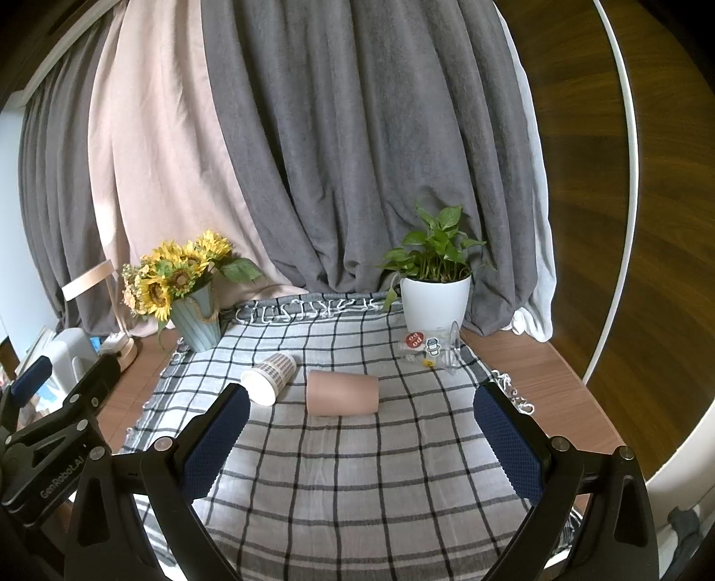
the spot at (551, 418) distance from viewpoint: 34cm.
camera range to the spot at (310, 497): 29cm.
distance the spot at (310, 497) to the spot at (372, 205): 53cm.
